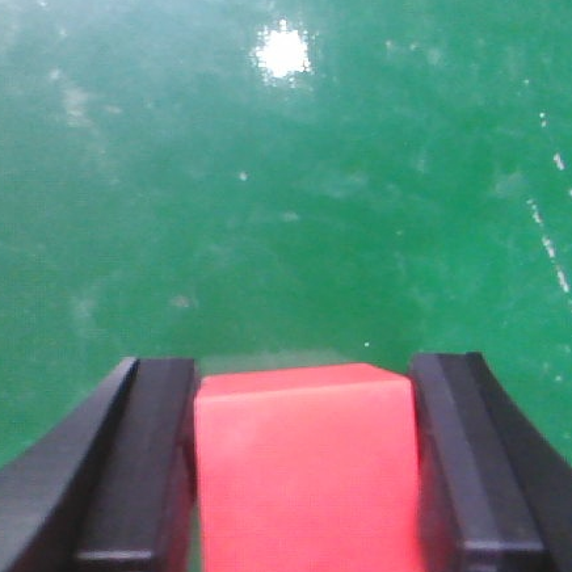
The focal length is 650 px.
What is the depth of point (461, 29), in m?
0.152
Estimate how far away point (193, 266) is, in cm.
13.7
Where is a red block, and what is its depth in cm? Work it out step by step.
Location: (308, 454)
Opposite edges: (200, 483), (416, 469)
Apparent size = √((416 - 200)² + (483 - 469)²) = 216 px
Actual size ≈ 3.3 cm
Distance = focal length × actual size / apparent size = 650 × 3.3 / 216 = 9.9 cm
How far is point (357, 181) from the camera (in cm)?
14.4
